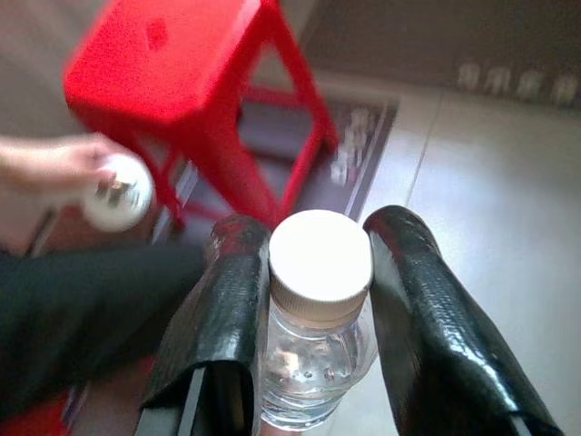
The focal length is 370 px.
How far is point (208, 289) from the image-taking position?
0.07m

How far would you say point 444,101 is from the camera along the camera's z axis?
899 millimetres

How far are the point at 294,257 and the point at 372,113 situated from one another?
0.91 meters

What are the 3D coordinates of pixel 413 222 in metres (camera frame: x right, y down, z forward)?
(0.030, 0.002, 0.090)

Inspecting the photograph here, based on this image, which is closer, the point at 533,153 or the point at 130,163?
the point at 130,163

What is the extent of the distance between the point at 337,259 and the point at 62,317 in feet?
1.04

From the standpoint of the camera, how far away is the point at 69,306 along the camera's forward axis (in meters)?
0.32

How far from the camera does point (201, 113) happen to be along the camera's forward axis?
48.2 cm

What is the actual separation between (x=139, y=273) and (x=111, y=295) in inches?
1.18

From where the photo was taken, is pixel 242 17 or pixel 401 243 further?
pixel 242 17

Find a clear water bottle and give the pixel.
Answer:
(317, 337)

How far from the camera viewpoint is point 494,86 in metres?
0.89

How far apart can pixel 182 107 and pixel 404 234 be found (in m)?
0.46

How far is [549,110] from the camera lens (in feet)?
2.77

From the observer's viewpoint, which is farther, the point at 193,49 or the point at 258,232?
the point at 193,49

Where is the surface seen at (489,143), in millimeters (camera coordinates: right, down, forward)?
(456, -170, 847)

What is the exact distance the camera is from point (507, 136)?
2.773 feet

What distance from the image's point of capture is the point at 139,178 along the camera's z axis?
46.7cm
